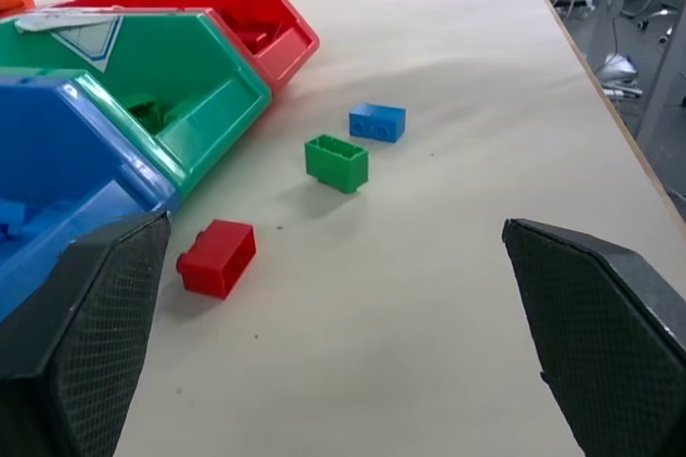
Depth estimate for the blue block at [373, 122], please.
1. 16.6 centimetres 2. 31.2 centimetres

2

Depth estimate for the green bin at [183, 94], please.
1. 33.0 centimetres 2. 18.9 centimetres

1

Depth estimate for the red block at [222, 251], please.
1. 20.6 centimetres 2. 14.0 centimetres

1

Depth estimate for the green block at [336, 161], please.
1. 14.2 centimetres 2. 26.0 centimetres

2

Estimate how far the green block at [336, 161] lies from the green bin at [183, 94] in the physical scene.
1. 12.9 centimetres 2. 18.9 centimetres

1

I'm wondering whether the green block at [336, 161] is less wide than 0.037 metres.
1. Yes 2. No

1

